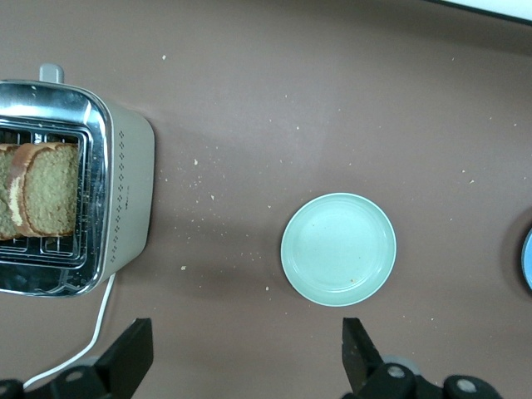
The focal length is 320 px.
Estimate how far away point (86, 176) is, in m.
0.36
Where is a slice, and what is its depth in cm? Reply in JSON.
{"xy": [43, 174], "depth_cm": 33.8}
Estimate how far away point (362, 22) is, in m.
0.53
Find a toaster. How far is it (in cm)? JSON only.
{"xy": [45, 110], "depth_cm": 35.2}
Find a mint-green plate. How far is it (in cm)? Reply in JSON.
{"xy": [338, 245], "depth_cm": 56.4}
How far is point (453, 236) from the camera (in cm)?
57.7
